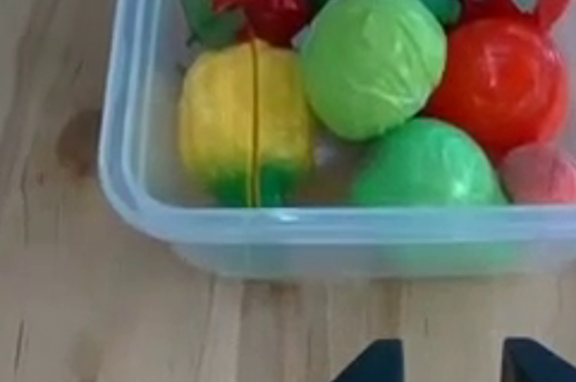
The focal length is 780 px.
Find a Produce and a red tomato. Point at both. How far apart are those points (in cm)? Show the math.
Produce: pixel (371, 48), depth ≈ 24.4 cm
Red tomato: pixel (500, 96), depth ≈ 27.3 cm
Difference in the image plane ≈ 4.6 cm
Depth difference = 27.3 - 24.4 = 2.9 cm
Distance = sqrt(difference in the image plane^2 + depth difference^2) = sqrt(4.6^2 + 2.9^2) = 5.4 cm
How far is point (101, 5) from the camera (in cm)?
33.4
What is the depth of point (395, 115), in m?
0.246
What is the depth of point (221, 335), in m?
0.266
